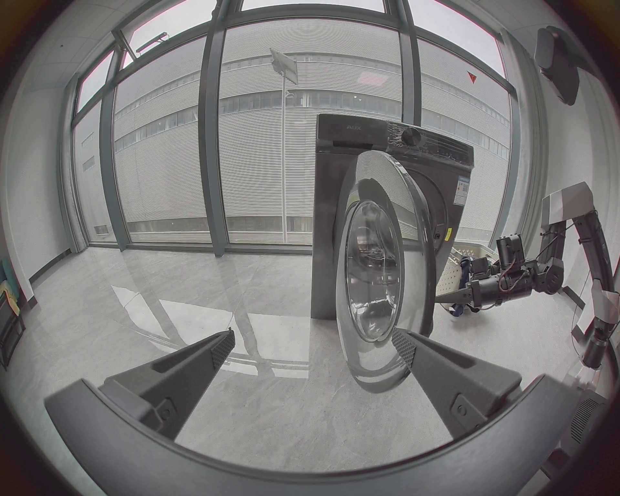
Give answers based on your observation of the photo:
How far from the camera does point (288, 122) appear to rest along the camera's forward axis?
1.026 metres

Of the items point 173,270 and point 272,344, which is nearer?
point 272,344

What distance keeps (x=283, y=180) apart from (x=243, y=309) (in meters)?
0.938

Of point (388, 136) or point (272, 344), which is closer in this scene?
point (388, 136)

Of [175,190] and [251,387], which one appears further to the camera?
[175,190]

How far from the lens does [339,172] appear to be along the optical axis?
0.486 m

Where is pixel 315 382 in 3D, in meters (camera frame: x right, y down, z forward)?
(0.023, 0.488, 0.508)

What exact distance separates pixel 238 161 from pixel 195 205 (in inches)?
22.01

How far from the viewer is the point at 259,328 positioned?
28.54 inches

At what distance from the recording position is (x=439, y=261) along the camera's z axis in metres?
0.603

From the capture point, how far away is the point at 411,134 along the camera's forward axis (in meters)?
0.407

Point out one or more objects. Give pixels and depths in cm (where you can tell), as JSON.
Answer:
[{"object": "slatted building", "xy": [362, 77]}, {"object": "lamp post", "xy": [284, 129], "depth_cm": 104.9}]

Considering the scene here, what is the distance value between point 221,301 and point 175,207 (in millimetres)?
1096

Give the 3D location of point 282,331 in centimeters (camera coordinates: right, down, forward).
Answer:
(-12.2, 38.4, 71.8)

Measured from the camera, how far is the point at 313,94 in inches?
36.66

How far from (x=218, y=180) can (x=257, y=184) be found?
12.94 inches

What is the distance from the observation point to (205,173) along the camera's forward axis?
1049 millimetres

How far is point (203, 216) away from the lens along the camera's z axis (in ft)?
4.352
